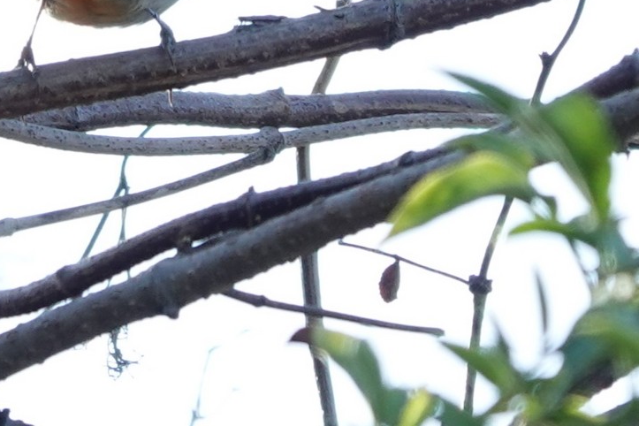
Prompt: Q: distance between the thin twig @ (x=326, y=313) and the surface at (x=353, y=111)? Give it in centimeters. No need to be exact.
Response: Looks like 17 centimetres.

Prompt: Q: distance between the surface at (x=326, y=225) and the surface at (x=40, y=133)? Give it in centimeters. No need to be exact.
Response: Looks like 21 centimetres.

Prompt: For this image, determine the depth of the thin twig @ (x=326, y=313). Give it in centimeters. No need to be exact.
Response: Depth: 61 centimetres.

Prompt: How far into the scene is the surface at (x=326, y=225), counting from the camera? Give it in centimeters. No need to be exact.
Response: Looks like 57 centimetres.

